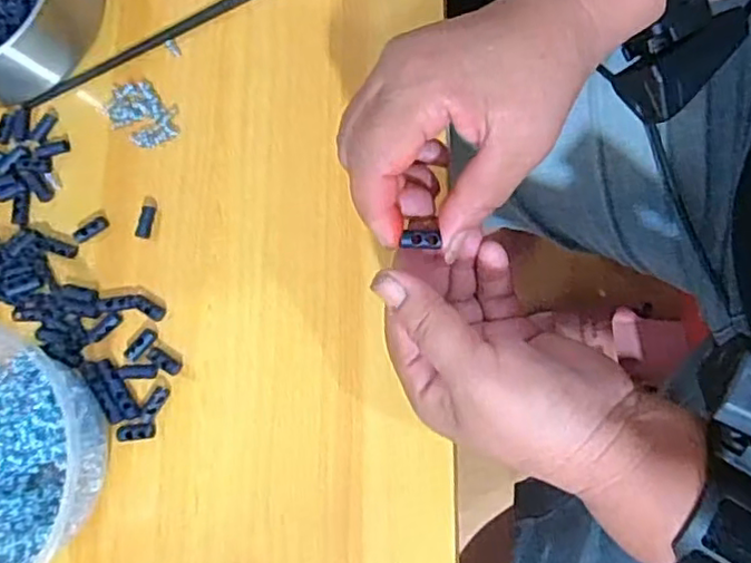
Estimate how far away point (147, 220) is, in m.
0.38
